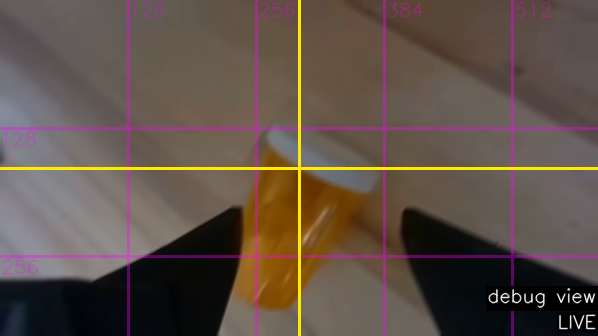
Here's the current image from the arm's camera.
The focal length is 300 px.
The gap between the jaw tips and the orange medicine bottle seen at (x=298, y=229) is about 2 centimetres.
